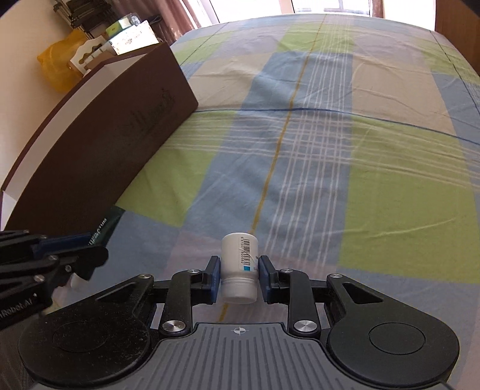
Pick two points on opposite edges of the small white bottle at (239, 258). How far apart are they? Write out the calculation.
Physical span ≈ 4.4 cm
Edge pixels: (238, 303), (240, 232)
Apparent span = sqrt((240 - 238)^2 + (303 - 232)^2) = 71 px
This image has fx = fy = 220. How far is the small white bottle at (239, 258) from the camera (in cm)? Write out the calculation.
Distance = focal length * physical span / apparent span = 220 * 4.4 / 71 = 13.6 cm
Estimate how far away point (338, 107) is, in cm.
23.1
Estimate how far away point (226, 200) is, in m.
0.216
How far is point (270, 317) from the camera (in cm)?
15.4
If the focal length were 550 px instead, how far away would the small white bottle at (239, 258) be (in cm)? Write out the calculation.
Distance = focal length * physical span / apparent span = 550 * 4.4 / 71 = 34.1 cm
